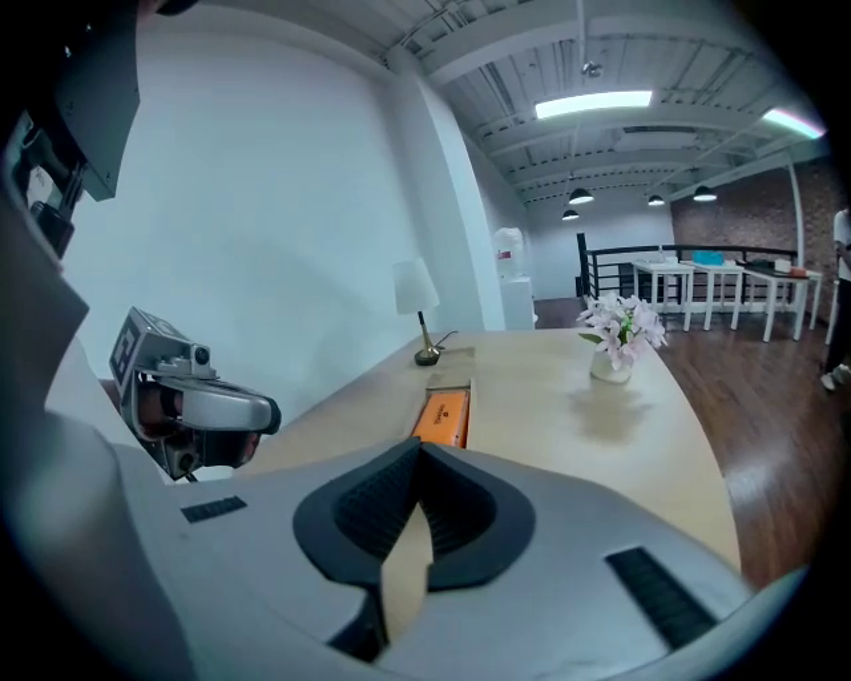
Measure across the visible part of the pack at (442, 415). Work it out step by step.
Actual size ≈ 8.4 cm
Endpoints: (422, 412), (467, 419)
Size in the image = √((467 − 422)² + (419 − 412)²) = 46 px
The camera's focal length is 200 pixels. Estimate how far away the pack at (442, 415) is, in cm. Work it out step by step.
Depth = focal length × actual size / size in the image = 200 × 8.4 / 46 = 36.5 cm
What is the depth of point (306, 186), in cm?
59.7
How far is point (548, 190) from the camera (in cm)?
389.7
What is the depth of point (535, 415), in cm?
37.8
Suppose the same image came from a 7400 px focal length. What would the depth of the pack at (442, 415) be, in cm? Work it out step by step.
Depth = focal length × actual size / size in the image = 7400 × 8.4 / 46 = 1351.3 cm
